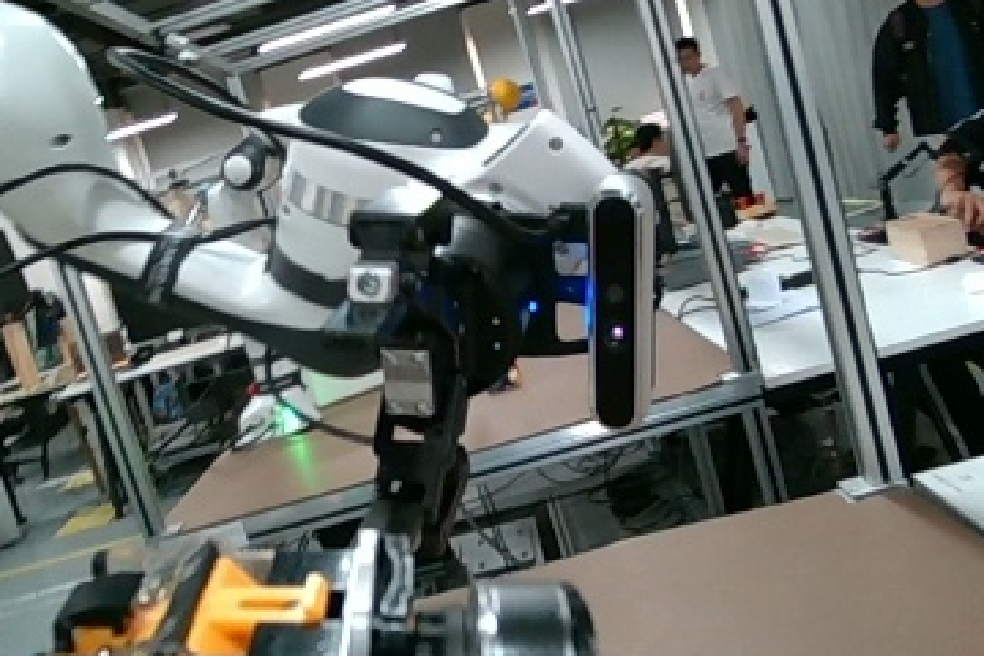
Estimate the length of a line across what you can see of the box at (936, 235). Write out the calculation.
Real size: about 19.2 cm
Edges: (889, 248), (964, 229)
Size in pixels = sqrt((964 - 889)^2 + (248 - 229)^2) = 77 px
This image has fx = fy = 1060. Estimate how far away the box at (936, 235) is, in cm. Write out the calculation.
Distance from the camera = focal length * real size / size in pixels = 1060 * 19.2 / 77 = 264.3 cm
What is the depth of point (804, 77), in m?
1.209
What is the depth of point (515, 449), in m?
1.967
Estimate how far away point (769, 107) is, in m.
1.242
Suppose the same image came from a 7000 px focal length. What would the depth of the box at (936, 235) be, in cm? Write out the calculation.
Distance from the camera = focal length * real size / size in pixels = 7000 * 19.2 / 77 = 1745.5 cm
